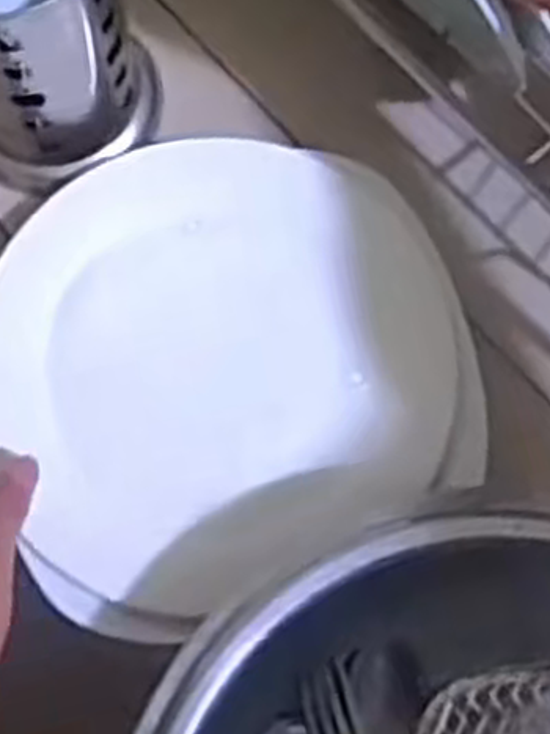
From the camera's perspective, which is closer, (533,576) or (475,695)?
(475,695)

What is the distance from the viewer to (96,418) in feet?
2.04

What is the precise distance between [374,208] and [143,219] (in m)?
0.13

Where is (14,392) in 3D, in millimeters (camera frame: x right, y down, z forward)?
(-134, 12, 618)

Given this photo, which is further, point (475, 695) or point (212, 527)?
point (212, 527)

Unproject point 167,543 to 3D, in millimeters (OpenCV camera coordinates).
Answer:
(-52, 84, 598)

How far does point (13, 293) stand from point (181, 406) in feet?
0.36

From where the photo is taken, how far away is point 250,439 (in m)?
0.62

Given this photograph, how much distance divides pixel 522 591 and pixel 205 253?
23.7 centimetres

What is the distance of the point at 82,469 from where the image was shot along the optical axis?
612 millimetres

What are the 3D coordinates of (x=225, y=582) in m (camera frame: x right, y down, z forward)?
(-0.024, 0.101, 0.589)

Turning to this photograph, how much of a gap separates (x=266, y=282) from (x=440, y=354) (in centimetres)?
10.2

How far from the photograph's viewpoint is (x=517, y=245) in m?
0.67

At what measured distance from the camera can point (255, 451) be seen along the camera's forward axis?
24.41 inches

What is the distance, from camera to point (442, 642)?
59.0 centimetres

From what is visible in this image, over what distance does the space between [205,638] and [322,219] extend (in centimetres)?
23.5

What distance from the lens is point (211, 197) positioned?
65.2 cm

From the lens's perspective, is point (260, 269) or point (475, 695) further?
point (260, 269)

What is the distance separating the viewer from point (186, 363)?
63.6cm

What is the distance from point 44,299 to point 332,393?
0.529 ft

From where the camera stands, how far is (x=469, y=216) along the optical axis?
0.67 meters
